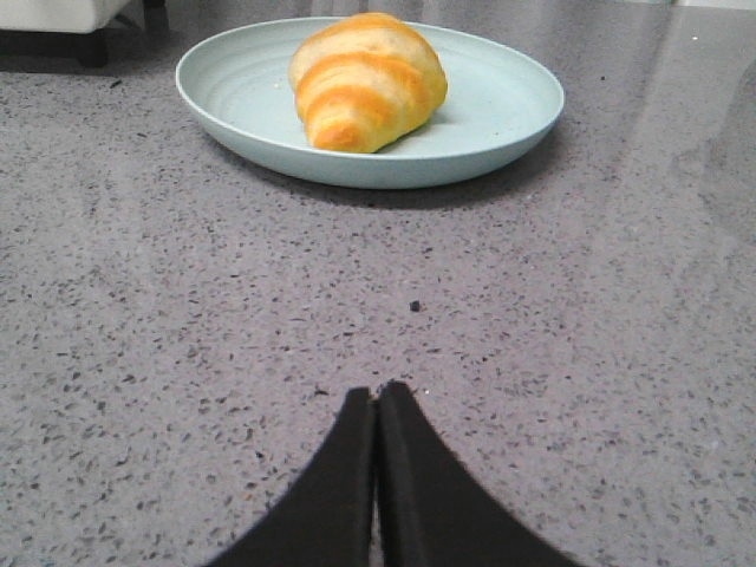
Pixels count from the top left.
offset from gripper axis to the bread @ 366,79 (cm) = left by 0.5, up by 5.9
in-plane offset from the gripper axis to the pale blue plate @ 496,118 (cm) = right by 6.7, up by 3.6
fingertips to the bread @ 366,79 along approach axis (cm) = 19.2
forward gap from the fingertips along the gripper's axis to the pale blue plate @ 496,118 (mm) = 238
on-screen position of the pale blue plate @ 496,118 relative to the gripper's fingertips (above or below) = above
